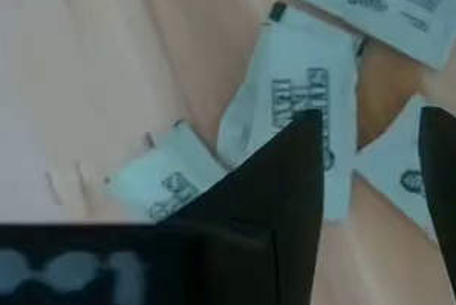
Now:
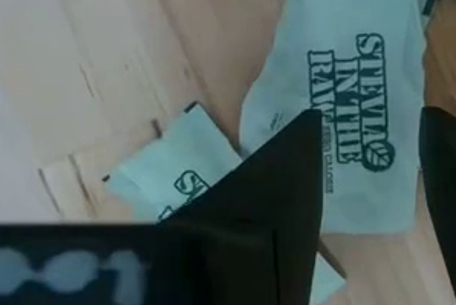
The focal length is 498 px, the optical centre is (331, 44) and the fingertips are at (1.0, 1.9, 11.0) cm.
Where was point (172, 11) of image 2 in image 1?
[168, 50]
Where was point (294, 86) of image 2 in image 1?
[261, 106]
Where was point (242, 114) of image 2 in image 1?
[220, 128]
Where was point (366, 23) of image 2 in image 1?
[315, 60]
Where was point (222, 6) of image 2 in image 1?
[207, 47]
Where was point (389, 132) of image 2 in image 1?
[331, 141]
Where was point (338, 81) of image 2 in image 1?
[294, 103]
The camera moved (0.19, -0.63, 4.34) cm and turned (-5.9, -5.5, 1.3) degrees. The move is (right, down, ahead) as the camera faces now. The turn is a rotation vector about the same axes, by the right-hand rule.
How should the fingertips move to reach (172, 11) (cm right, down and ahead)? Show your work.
Match in image 1: (168, 50)
Lens distortion: small
Corrected for the turn = (168, 50) rotated by (5.9, 5.5, -1.3) degrees = (219, 2)
Parallax in x = 219 - 172 = 47 px
Pixels from centre = 219 - 331 = -112 px
Depth = (focal length * move right - pixels from centre * move ahead) / parallax = (498 * 0.19 - (-112) * 4.34) / 47 = (94.62 - (-486.08)) / 47 = 580.7 / 47 = 12.4 cm
Right of the camera = (x - centre x) * depth / focal length = (172 - 331) * 12.4 / 498 = -4.0 cm
Down from the camera = (y - centre y) * depth / focal length = (11 - 44) * 12.4 / 498 = -0.8 cm
Offset = (right, down, depth) - fingertips = (-4.0, -0.8, 12.4) - (1.0, 1.9, 11.0) = (-5.0, -2.7, 1.4) cm
Between the fingers? no
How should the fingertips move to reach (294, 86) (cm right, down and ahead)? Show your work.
Match in image 1: (261, 106)
Lens distortion: small
Corrected for the turn = (261, 106) rotated by (5.9, 5.5, -1.3) degrees = (310, 55)
Parallax in y = 55 - 86 = -31 px
Pixels from centre = 55 - 44 = 11 px
Depth = (focal length * move down - pixels from centre * move ahead) / parallax = (498 * (-0.63) - 11 * 4.34) / (-31) = (-313.74 - 47.74) / (-31) = -361.48 / (-31) = 11.7 cm
Right of the camera = (x - centre x) * depth / focal length = (294 - 331) * 11.7 / 498 = -0.9 cm
Down from the camera = (y - centre y) * depth / focal length = (86 - 44) * 11.7 / 498 = 1.0 cm
Offset = (right, down, depth) - fingertips = (-0.9, 1.0, 11.7) - (1.0, 1.9, 11.0) = (-1.9, -0.9, 0.7) cm
Between the fingers? maybe
